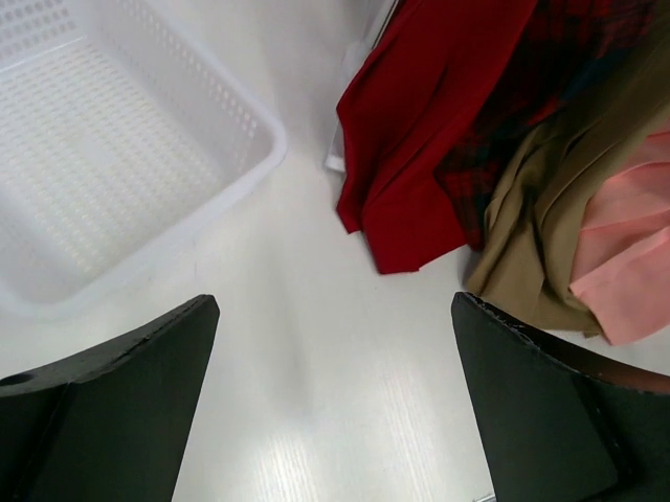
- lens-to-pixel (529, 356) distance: 91 mm
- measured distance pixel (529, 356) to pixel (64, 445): 92 mm
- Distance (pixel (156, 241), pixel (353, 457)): 271 mm
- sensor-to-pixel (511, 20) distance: 296 mm
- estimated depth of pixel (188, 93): 443 mm
